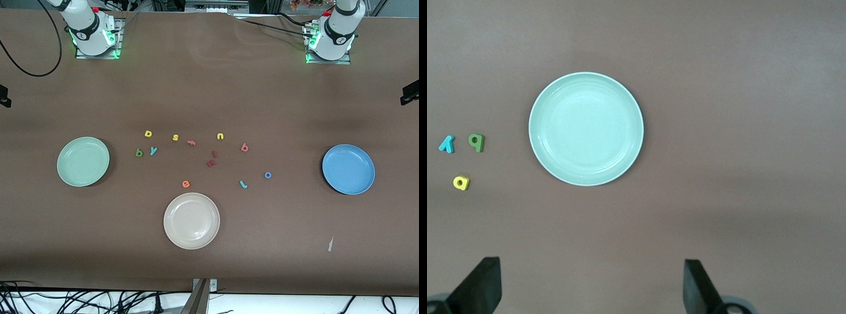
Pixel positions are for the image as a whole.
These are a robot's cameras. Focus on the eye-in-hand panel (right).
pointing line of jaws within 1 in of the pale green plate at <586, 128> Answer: No
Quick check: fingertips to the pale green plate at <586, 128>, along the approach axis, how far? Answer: About 402 mm, forward only.
